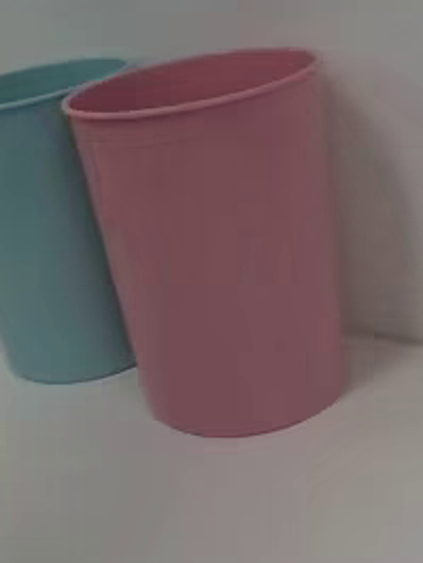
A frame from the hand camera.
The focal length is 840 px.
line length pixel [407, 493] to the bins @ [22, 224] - 313 millimeters
